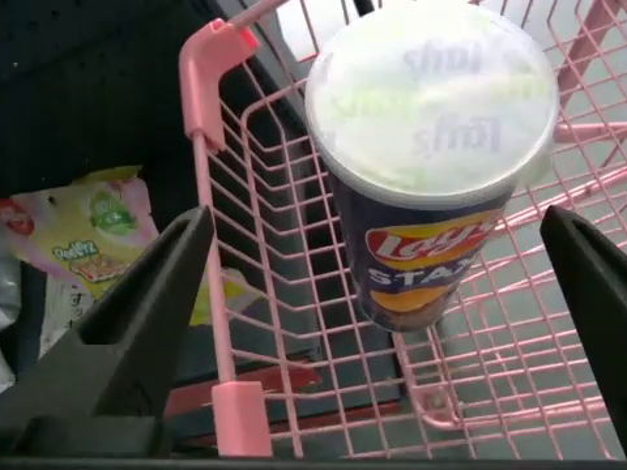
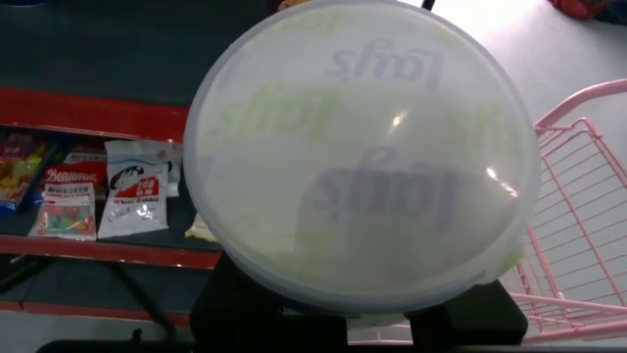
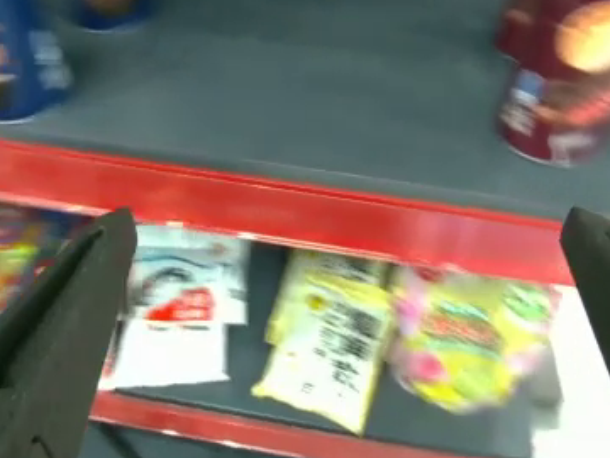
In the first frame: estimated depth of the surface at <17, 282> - 22.6 in
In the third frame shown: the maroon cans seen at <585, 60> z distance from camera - 11.4 in
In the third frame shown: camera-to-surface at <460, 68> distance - 16.1 in
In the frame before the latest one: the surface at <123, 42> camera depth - 15.0 in
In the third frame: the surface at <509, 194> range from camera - 12.6 in
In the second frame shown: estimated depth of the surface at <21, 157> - 27.7 in
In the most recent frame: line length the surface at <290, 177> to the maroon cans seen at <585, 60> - 6.6 in
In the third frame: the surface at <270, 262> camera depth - 30.9 in
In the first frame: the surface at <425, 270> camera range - 6.5 in
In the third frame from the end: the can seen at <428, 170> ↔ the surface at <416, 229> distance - 0.9 in
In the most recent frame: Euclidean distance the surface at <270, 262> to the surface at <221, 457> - 16.9 in
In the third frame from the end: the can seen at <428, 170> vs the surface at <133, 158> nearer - the can seen at <428, 170>
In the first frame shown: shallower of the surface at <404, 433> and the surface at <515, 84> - the surface at <515, 84>
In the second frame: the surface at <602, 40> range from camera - 101.4 in
